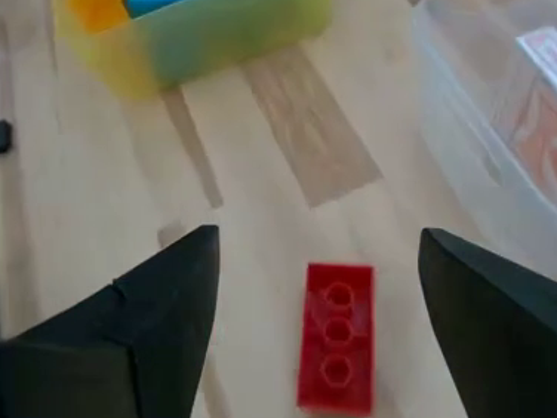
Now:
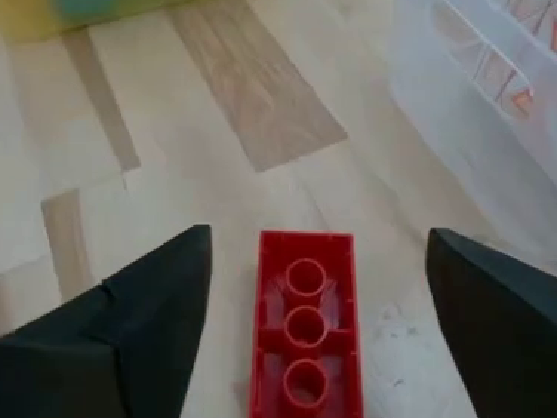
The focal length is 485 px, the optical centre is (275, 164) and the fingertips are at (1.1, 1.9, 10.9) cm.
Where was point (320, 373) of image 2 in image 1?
[347, 364]
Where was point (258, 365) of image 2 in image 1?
[304, 357]
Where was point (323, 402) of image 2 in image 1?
[348, 384]
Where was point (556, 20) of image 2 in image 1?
[541, 94]
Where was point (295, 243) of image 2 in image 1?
[332, 271]
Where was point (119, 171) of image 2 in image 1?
[209, 208]
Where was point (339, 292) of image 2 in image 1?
[363, 308]
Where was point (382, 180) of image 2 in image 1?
[410, 214]
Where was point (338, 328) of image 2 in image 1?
[361, 334]
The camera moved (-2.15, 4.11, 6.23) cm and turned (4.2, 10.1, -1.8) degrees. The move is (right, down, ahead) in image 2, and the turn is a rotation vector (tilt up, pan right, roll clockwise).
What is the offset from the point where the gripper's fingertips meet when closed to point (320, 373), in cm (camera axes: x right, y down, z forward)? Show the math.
Match in image 1: (347, 364)
Lens distortion: small
Corrected for the turn = (347, 364) rotated by (-4.2, -10.1, 1.8) degrees = (255, 406)
Shift in x = 255 - 320 = -65 px
Pixels from centre = 255 - 275 = -20 px
Depth = (focal length · move right - pixels from centre · move ahead) / shift = (485 · (-2.15) - (-20) · 6.23) / (-65) = (-1042.75 - (-124.6)) / (-65) = -918.15 / (-65) = 14.1 cm
Right of the camera = (x - centre x) · depth / focal length = (320 - 275) · 14.1 / 485 = 1.3 cm
Down from the camera = (y - centre y) · depth / focal length = (373 - 164) · 14.1 / 485 = 6.1 cm
Offset = (right, down, depth) - fingertips = (1.3, 6.1, 14.1) - (1.1, 1.9, 10.9) = (0.2, 4.2, 3.2) cm
Between the fingers? no
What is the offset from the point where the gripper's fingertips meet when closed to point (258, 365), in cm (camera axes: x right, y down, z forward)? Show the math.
Match in image 1: (304, 357)
Lens distortion: small
Corrected for the turn = (304, 357) rotated by (-4.2, -10.1, 1.8) degrees = (211, 400)
Shift in x = 211 - 258 = -47 px
Pixels from centre = 211 - 275 = -64 px
Depth = (focal length · move right - pixels from centre · move ahead) / shift = (485 · (-2.15) - (-64) · 6.23) / (-47) = (-1042.75 - (-398.72)) / (-47) = -644.03 / (-47) = 13.7 cm
Right of the camera = (x - centre x) · depth / focal length = (258 - 275) · 13.7 / 485 = -0.5 cm
Down from the camera = (y - centre y) · depth / focal length = (365 - 164) · 13.7 / 485 = 5.7 cm
Offset = (right, down, depth) - fingertips = (-0.5, 5.7, 13.7) - (1.1, 1.9, 10.9) = (-1.6, 3.8, 2.8) cm
Between the fingers? no
